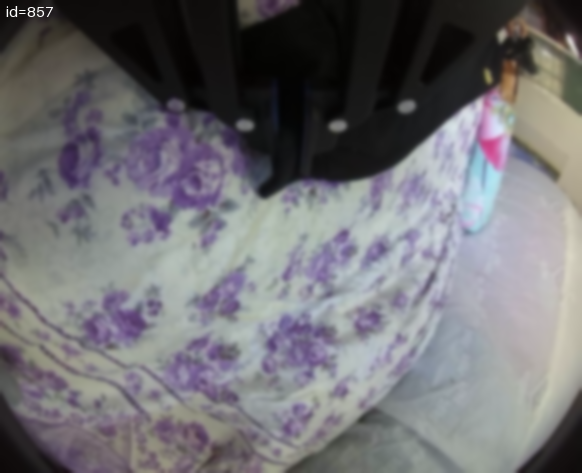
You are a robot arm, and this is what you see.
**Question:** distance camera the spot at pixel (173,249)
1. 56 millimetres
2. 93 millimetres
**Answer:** 2

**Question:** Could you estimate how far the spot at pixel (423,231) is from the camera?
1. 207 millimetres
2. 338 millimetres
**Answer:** 2

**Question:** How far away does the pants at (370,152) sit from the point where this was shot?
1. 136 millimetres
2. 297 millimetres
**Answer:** 1

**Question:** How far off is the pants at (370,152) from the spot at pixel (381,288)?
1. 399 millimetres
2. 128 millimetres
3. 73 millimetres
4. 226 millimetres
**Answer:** 4

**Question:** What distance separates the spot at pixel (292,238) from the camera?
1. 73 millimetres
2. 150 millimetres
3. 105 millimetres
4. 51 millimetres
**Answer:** 2

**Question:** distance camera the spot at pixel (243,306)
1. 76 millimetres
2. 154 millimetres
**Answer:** 2

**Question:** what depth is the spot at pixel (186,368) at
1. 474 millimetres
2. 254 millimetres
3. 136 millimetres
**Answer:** 3

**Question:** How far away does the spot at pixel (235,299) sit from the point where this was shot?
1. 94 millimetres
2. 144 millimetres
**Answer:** 2

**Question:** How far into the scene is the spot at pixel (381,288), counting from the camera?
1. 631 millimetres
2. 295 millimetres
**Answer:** 2

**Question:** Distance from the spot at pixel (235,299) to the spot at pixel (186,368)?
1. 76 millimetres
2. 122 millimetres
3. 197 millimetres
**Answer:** 1

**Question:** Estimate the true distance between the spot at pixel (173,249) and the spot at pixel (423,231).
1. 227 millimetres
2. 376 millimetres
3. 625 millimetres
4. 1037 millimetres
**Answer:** 2

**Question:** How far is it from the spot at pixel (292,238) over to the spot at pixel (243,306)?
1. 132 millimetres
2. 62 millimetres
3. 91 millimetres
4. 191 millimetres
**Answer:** 2

